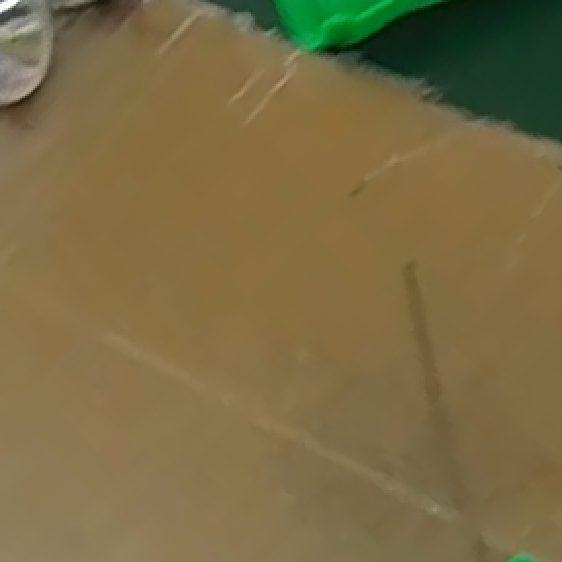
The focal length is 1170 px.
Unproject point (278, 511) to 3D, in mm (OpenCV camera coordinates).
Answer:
(-1, 67, 339)

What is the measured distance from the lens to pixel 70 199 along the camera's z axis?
0.400m

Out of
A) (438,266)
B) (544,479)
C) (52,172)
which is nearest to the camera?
(544,479)

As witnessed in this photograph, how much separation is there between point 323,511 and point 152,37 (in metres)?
0.192

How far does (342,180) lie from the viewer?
39.3 centimetres

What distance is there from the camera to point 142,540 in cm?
33.8

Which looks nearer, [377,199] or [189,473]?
[189,473]

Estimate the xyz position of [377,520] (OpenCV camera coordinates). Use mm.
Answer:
(28, 69, 334)

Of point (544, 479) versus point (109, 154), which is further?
point (109, 154)

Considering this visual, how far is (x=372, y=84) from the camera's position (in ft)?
1.357

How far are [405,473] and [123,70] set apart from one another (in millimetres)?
184

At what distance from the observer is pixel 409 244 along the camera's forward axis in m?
0.377

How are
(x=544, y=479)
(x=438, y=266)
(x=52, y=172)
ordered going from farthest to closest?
(x=52, y=172) → (x=438, y=266) → (x=544, y=479)

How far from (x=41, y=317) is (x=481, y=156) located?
153 mm

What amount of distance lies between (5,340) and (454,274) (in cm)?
14.5

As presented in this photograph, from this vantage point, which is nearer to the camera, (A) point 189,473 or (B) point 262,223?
(A) point 189,473

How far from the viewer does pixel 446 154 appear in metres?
0.394

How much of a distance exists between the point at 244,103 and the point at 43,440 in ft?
0.454

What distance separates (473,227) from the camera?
0.376 m

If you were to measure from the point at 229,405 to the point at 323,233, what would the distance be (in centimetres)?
6.7

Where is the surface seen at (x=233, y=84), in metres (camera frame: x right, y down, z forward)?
(-0.017, -0.069, 0.418)

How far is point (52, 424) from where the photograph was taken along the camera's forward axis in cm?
35.8

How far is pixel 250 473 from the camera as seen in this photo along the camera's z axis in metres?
0.345
